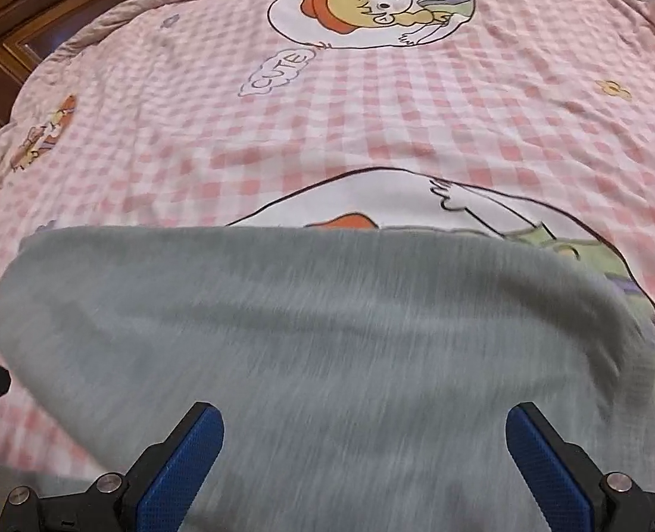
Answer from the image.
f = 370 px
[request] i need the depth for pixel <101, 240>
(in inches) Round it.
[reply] 12 in
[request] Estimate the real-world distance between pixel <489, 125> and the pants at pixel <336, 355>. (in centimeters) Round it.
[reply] 26 cm
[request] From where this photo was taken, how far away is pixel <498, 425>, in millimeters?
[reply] 155 mm
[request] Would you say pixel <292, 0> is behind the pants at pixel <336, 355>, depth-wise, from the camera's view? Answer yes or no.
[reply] yes
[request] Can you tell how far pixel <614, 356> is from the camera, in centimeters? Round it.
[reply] 14 cm
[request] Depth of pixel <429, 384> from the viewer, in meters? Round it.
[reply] 0.17 m
